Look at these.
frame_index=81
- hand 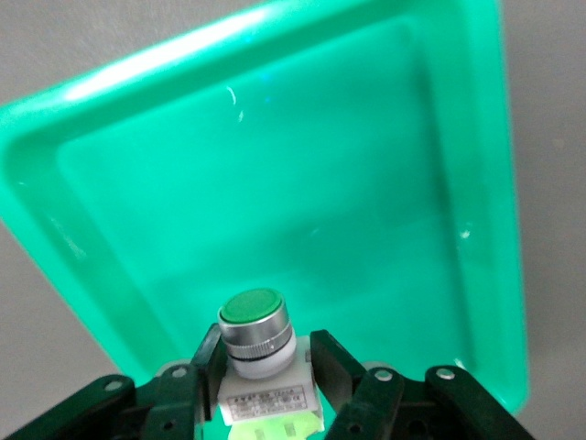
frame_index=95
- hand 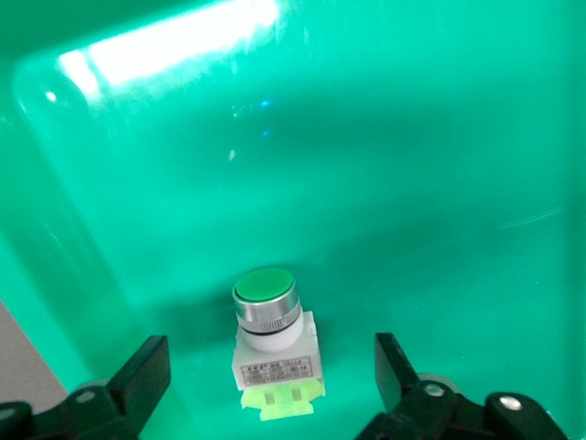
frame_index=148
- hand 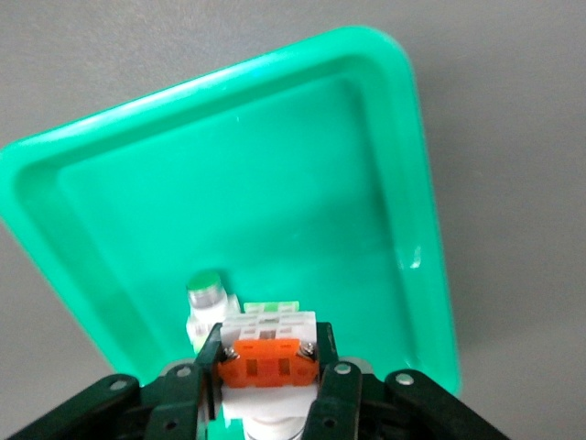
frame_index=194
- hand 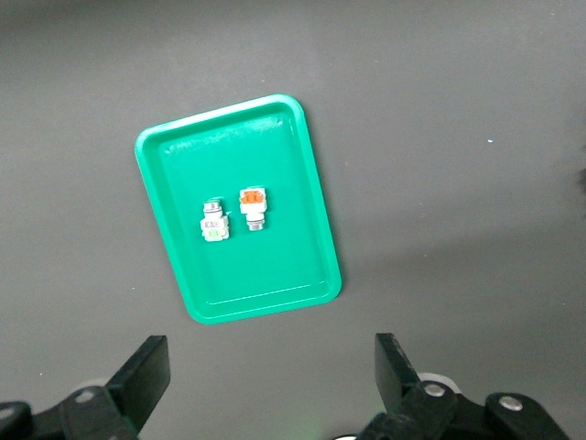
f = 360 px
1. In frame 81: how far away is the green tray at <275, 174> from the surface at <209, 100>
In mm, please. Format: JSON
{"estimate_mm": 54}
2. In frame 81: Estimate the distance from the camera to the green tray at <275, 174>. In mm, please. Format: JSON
{"estimate_mm": 208}
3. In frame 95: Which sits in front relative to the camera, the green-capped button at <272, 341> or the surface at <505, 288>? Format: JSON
{"estimate": "green-capped button at <272, 341>"}
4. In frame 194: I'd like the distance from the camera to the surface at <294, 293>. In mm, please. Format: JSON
{"estimate_mm": 594}
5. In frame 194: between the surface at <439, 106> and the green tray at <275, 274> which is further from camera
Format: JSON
{"estimate": "green tray at <275, 274>"}
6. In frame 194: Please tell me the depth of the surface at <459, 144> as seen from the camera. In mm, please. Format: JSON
{"estimate_mm": 529}
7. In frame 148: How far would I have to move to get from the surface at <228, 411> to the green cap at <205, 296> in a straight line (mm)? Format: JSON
{"estimate_mm": 133}
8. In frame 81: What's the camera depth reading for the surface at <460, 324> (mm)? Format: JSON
{"estimate_mm": 266}
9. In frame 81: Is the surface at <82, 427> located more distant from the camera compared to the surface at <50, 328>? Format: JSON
{"estimate": false}
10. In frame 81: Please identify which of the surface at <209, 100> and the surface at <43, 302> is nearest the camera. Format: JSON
{"estimate": "surface at <209, 100>"}
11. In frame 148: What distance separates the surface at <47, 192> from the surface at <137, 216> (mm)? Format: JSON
{"estimate_mm": 58}
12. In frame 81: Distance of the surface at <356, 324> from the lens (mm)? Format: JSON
{"estimate_mm": 259}
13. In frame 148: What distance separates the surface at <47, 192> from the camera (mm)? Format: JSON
{"estimate_mm": 235}
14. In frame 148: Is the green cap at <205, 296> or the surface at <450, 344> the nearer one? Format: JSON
{"estimate": "green cap at <205, 296>"}
